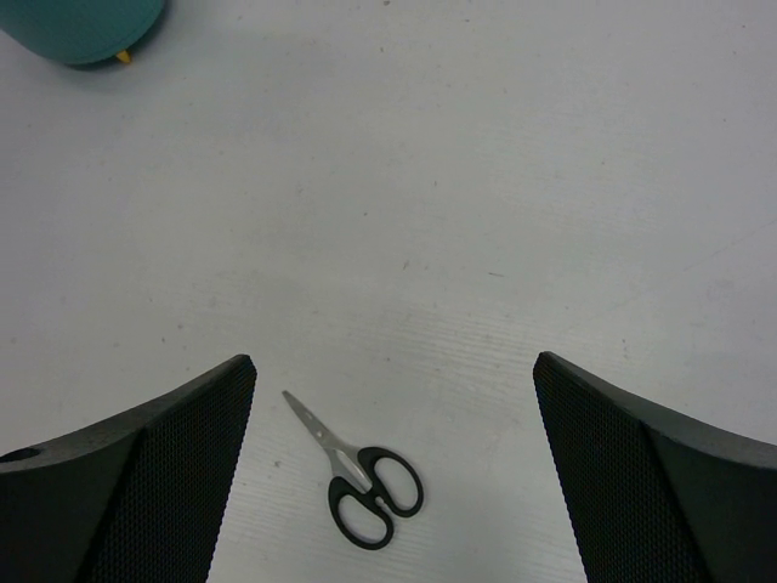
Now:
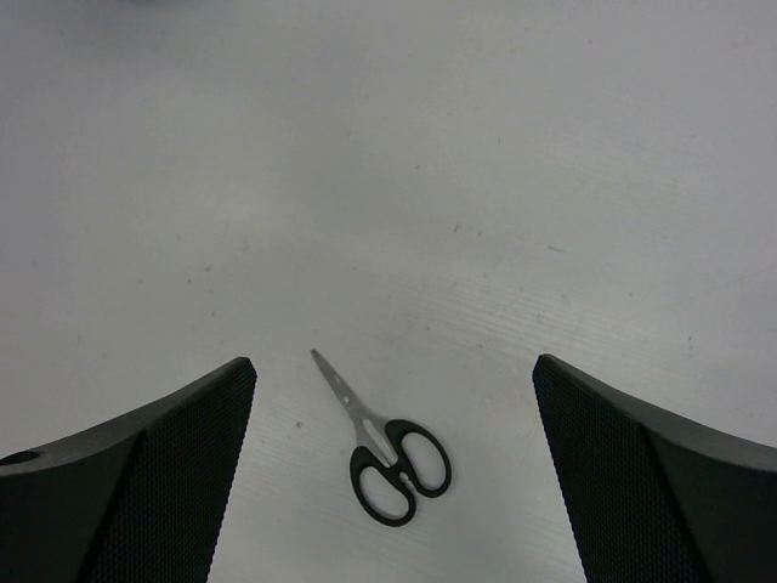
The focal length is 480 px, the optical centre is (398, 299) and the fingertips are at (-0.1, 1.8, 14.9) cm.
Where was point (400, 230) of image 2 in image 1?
[354, 271]
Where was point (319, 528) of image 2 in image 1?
[305, 561]
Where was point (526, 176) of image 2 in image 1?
[462, 212]
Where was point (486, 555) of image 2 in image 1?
[464, 567]
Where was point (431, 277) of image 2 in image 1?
[387, 312]
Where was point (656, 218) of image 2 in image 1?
[580, 237]
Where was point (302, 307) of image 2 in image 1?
[271, 352]
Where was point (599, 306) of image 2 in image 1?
[540, 321]
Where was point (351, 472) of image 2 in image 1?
[330, 502]
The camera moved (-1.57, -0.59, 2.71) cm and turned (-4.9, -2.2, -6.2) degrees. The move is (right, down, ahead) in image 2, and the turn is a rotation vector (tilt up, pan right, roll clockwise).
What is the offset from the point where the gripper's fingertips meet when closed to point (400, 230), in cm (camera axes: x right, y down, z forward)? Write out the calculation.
Match in image 1: (354, 271)
Lens distortion: small
Corrected for the turn = (354, 271) rotated by (4.9, 2.2, 6.2) degrees = (378, 226)
Shift in x = 378 - 400 = -22 px
Pixels from centre = 378 - 398 = -20 px
Depth = (focal length * move right - pixels from centre * move ahead) / shift = (480 * (-1.57) - (-20) * 2.71) / (-22) = (-753.6 - (-54.2)) / (-22) = -699.4 / (-22) = 31.8 cm
Right of the camera = (x - centre x) * depth / focal length = (400 - 398) * 31.8 / 480 = 0.1 cm
Down from the camera = (y - centre y) * depth / focal length = (230 - 299) * 31.8 / 480 = -4.6 cm
Offset = (right, down, depth) - fingertips = (0.1, -4.6, 31.8) - (-0.1, 1.8, 14.9) = (0.2, -6.4, 16.9) cm
Between the fingers? no
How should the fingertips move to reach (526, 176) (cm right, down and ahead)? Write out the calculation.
Match in image 1: (462, 212)
Lens distortion: small
Corrected for the turn = (462, 212) rotated by (4.9, 2.2, 6.2) degrees = (494, 177)
Shift in x = 494 - 526 = -32 px
Pixels from centre = 494 - 398 = 96 px
Depth = (focal length * move right - pixels from centre * move ahead) / shift = (480 * (-1.57) - 96 * 2.71) / (-32) = (-753.6 - 260.16) / (-32) = -1013.76 / (-32) = 31.7 cm
Right of the camera = (x - centre x) * depth / focal length = (526 - 398) * 31.7 / 480 = 8.5 cm
Down from the camera = (y - centre y) * depth / focal length = (176 - 299) * 31.7 / 480 = -8.1 cm
Offset = (right, down, depth) - fingertips = (8.5, -8.1, 31.7) - (-0.1, 1.8, 14.9) = (8.6, -9.9, 16.8) cm
Between the fingers? no
